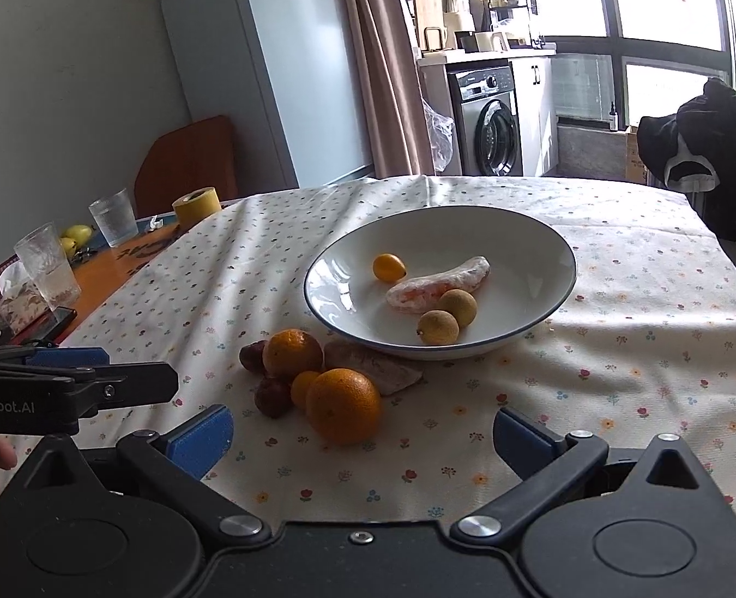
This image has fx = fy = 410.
Give me the range from the camera to the phone @ (50, 322). [millimetres]
451
Give me the range from the camera to the white plate @ (459, 235). [millimetres]
368
Give me the range from the camera to the kumquat @ (389, 268). [millimetres]
343
Give me the range from the camera to the surface at (110, 280). [millimetres]
543
Give me the range from the camera to the surface at (418, 133). [millimetres]
1360
Give me the range from the camera to the surface at (567, 184). [millimetres]
497
How far from the camera would you say the surface at (482, 493) is in millimetres?
179
what depth is the surface at (379, 202) at
[millimetres]
538
